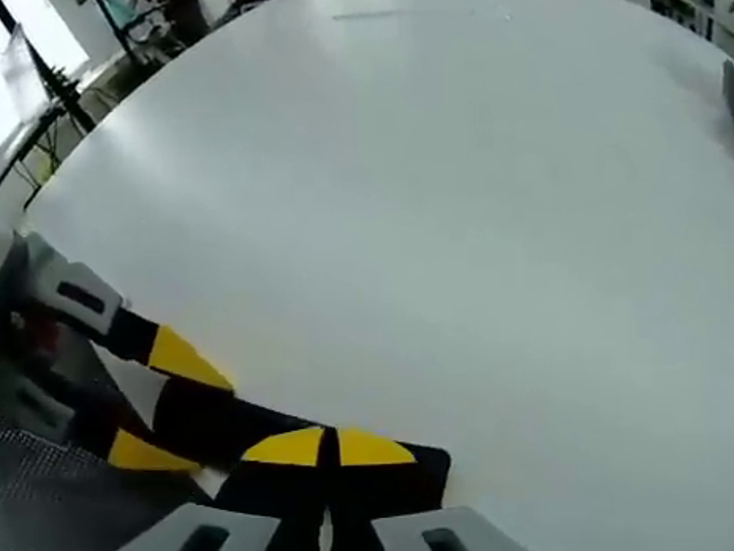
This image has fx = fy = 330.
Prompt: Of pixel [356, 40] and the remote control at [220, 421], which sits deeper in the scene? Reply in plain English.
Response: Pixel [356, 40], I'd say.

Prompt: Find the depth of pixel [166, 95]. Reply in plain English.
Response: Close to 43.9 cm.

Prompt: Say which is nearer to the lens: pixel [195, 122] or pixel [497, 225]. Reply in plain English.
Response: Pixel [497, 225] is closer.

